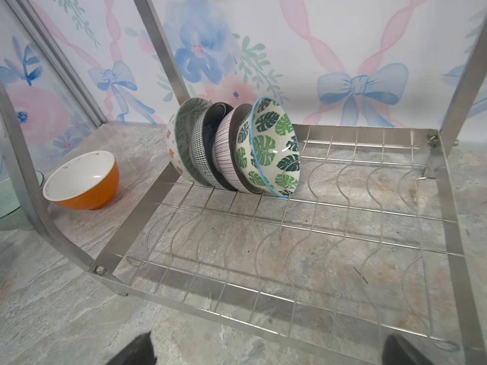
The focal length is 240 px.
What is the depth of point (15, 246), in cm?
41.1
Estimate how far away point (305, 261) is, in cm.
30.8
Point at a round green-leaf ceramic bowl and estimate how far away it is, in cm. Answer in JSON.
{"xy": [267, 151], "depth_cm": 36.7}
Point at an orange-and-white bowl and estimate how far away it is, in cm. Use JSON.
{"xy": [91, 166], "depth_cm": 45.3}
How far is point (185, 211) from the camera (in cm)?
39.8
